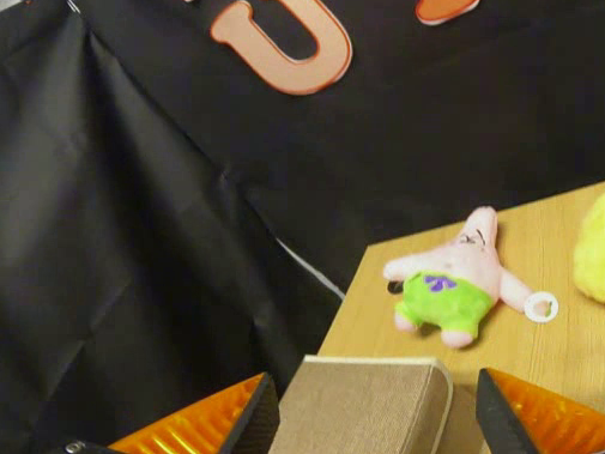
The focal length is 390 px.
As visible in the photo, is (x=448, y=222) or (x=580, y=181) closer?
(x=580, y=181)

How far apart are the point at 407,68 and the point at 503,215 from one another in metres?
0.374

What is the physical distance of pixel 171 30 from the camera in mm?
813

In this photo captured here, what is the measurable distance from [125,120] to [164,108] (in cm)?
12.6

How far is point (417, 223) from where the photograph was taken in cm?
96.5

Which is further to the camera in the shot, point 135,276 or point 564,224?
point 135,276

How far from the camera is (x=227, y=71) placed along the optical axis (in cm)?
84.8

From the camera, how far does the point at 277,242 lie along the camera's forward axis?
1192 millimetres

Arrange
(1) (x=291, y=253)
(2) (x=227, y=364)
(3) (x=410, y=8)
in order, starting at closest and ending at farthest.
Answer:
(3) (x=410, y=8) → (2) (x=227, y=364) → (1) (x=291, y=253)

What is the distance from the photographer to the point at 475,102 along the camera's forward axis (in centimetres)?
64.3

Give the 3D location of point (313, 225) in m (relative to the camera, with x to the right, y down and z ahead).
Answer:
(0.030, -0.004, 1.147)

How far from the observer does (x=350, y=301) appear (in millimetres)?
813

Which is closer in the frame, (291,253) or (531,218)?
(531,218)

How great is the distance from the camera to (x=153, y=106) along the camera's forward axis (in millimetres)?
997

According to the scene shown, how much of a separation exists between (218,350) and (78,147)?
0.681 metres

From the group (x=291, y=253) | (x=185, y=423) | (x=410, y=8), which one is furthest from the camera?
(x=291, y=253)

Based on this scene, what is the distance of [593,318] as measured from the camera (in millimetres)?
400

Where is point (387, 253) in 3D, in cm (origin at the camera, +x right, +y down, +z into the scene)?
(18.7, 6.8, 85.5)

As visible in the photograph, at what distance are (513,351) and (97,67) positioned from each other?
1.248 meters

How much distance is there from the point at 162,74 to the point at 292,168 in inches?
18.32

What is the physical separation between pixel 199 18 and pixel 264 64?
209 millimetres

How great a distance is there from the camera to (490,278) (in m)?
0.497

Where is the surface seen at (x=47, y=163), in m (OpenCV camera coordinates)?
(-0.642, -0.167, 0.812)
